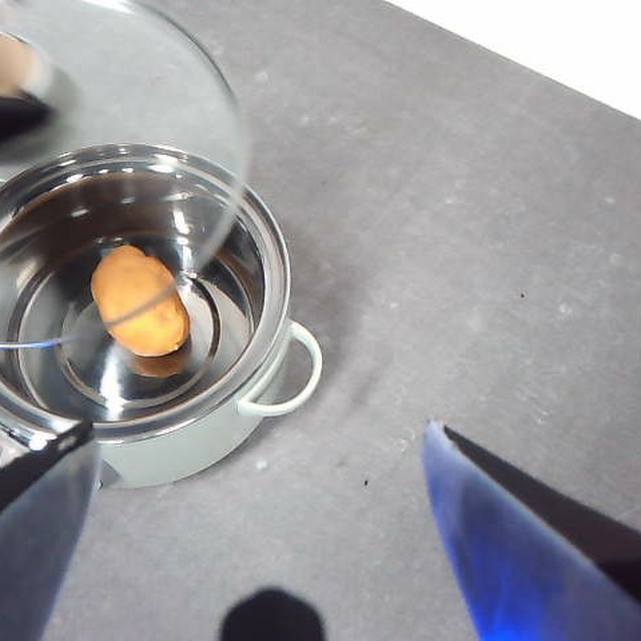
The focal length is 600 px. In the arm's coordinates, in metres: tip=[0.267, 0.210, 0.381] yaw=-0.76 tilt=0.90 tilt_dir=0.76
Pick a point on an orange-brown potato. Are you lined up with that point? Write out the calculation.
Orange-brown potato: at (142, 301)
Going straight down, the gripper lands at: (226, 597)
Offset right in the picture ~ -0.072 m
Offset up in the picture ~ 0.186 m
Picture right, in the arm's axes = (cos(yaw), sin(yaw)) = (cos(-0.76), sin(-0.76)) = (0.725, -0.689)
Picture up, in the arm's axes = (-sin(yaw), cos(yaw)) = (0.689, 0.725)
Move = offset right * picture right + offset up * picture up = -0.072 * (0.725, -0.689) + 0.186 * (0.689, 0.725) = (0.076, 0.184) m
Target = tip + move = (0.267, 0.210) + (0.076, 0.184) = (0.343, 0.394) m
Distance to move = sqrt(0.076**2 + 0.184**2) = 0.199 m
Lined up (within 0.02 m)? 0.199 >= 0.02, so no
